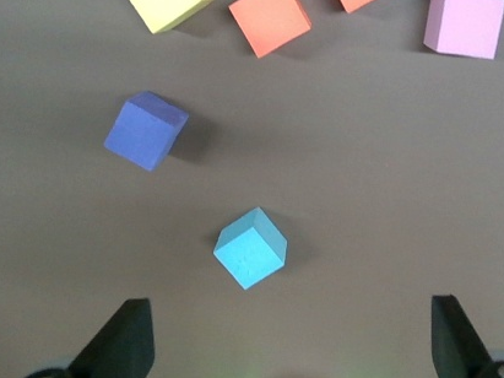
Prompt: Would pushing the blue matte foam cube near 147,124 to the right, as seen from the camera, move it toward the pink matte foam cube near 464,22?
Response: yes

Prompt: For a viewer looking at a mirror reflection of this photo, which item sits on the right-hand side, the blue matte foam cube near 147,124 or the pink matte foam cube near 464,22?
Response: the blue matte foam cube

